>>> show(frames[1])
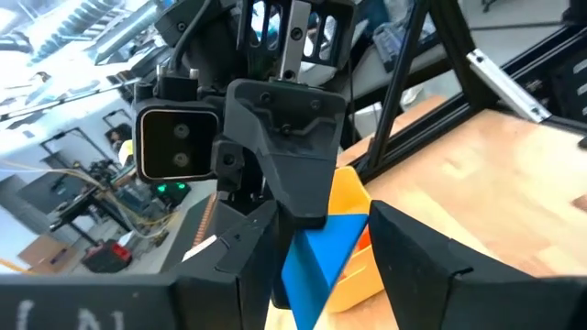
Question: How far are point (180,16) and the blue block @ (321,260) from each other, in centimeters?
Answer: The distance is about 19.1 cm.

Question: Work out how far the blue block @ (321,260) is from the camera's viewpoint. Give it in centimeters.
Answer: I'd say 8.8 cm.

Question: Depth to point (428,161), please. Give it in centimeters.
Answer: It's about 49.5 cm away.

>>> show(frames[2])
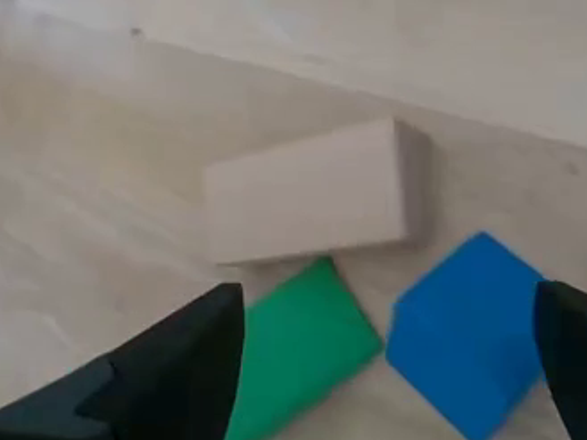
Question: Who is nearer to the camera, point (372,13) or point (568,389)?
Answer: Pretty sure it's point (568,389).

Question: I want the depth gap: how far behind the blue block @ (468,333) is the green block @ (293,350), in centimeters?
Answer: My estimate is 3.1 cm.

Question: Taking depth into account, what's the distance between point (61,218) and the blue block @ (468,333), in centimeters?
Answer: Straight line: 17.1 cm.

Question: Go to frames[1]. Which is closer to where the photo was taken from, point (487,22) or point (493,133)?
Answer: That would be point (493,133).

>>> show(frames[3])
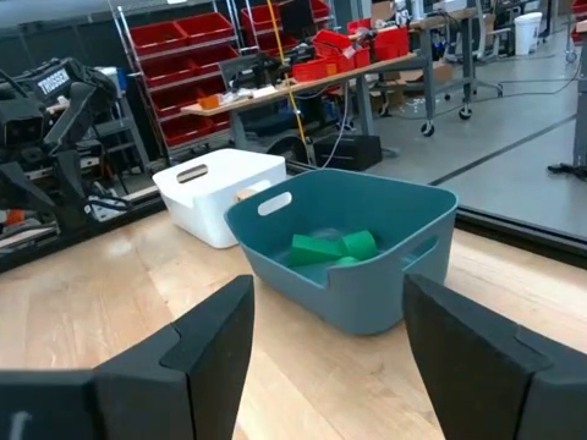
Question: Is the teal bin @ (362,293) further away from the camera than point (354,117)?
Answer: No

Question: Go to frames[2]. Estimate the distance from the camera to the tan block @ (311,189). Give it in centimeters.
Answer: Approximately 14.5 cm.

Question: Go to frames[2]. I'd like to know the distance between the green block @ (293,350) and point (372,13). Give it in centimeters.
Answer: About 9.2 cm.

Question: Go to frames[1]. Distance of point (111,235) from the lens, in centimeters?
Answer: Close to 367.0 cm.

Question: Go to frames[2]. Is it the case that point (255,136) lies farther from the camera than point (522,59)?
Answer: Yes

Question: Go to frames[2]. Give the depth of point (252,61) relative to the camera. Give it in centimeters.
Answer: I'd say 17.9 cm.

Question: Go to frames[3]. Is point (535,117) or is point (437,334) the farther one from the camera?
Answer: Point (535,117) lies farther out.

